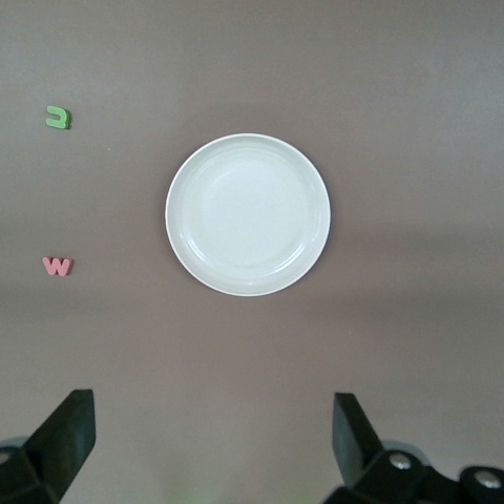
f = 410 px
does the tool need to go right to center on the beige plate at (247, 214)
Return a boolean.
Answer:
True
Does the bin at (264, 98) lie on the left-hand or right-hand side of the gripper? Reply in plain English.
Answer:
I'd need a view that shows the bin, and this one doesn't.
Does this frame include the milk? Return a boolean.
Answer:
False
